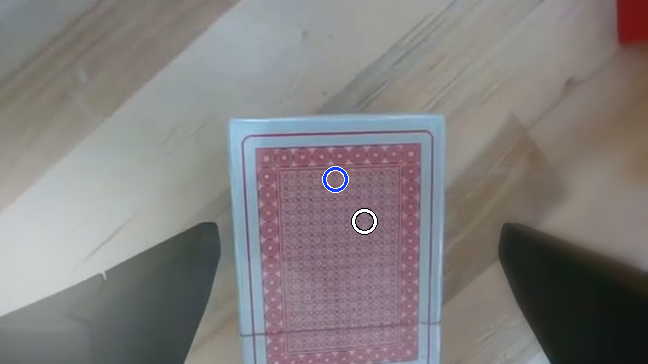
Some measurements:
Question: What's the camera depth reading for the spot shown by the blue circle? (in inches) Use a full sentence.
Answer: The spot shown by the blue circle appears at a camera distance of 4.7 inches.

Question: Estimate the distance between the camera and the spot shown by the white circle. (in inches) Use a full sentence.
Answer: Seen from the camera, the spot shown by the white circle lies at a depth of 4.8 inches.

